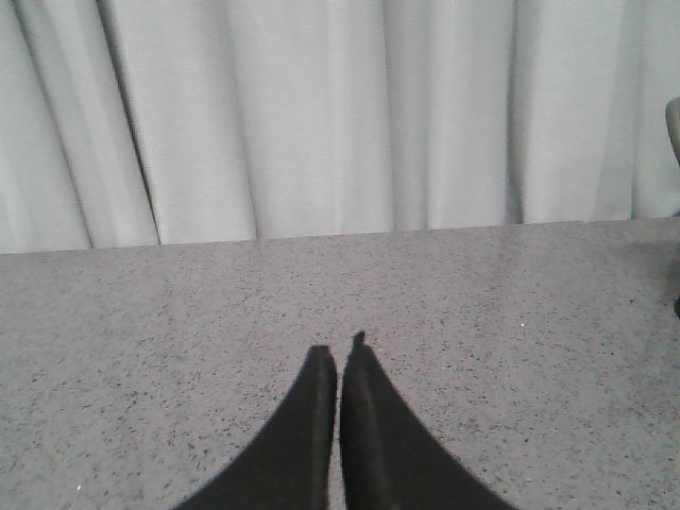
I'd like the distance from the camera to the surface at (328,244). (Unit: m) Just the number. 0.580
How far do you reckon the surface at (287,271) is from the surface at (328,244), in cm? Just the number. 7.3
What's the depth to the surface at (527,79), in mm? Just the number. 568
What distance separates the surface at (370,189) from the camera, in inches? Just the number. 22.8
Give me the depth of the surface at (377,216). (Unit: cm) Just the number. 59.8
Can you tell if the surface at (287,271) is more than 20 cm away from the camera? yep
